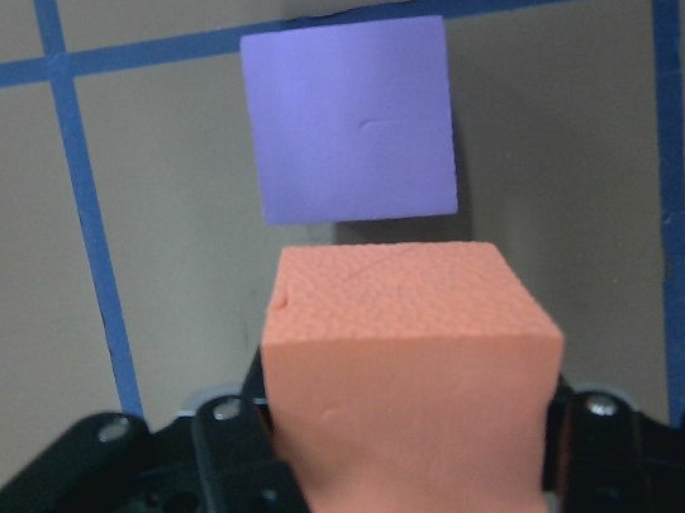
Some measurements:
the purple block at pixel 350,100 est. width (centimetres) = 6.0
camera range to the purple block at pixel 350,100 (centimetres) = 17.7
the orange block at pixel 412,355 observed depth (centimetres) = 11.5
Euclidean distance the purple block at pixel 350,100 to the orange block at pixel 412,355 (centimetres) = 8.7
